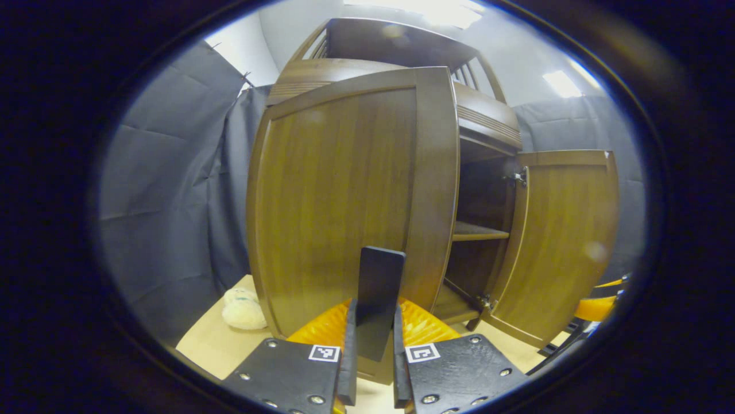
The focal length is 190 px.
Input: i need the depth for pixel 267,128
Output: Roughly 168 millimeters from the viewpoint.
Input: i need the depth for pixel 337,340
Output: Roughly 78 millimeters from the viewpoint.
